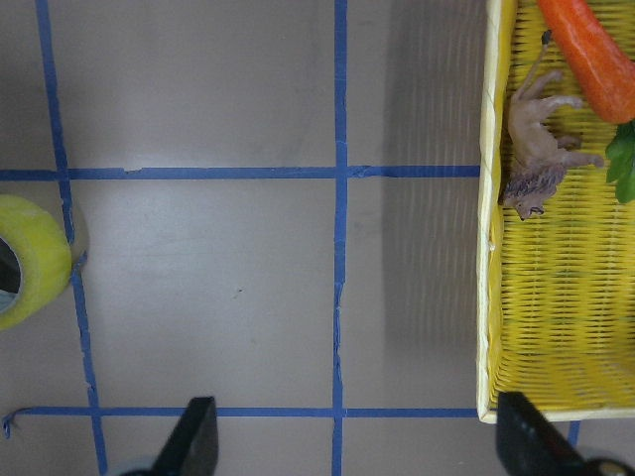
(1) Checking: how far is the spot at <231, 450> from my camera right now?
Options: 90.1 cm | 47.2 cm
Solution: 47.2 cm
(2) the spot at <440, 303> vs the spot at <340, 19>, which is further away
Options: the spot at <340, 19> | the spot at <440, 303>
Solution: the spot at <440, 303>
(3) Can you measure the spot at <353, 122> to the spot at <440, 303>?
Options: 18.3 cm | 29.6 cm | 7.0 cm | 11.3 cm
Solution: 18.3 cm
